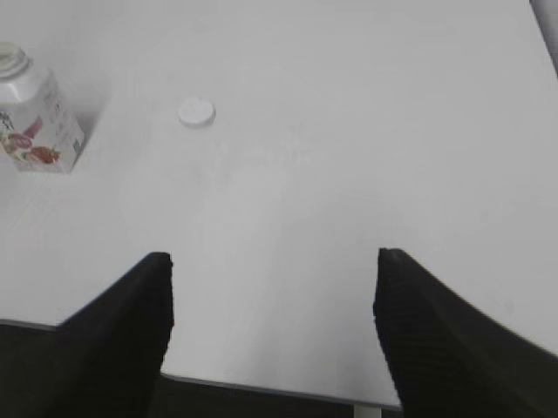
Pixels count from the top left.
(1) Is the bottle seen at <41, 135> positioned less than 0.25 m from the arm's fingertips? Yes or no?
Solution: no
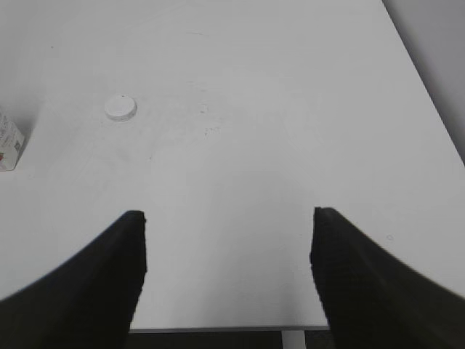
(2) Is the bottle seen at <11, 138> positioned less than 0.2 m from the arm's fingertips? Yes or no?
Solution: no
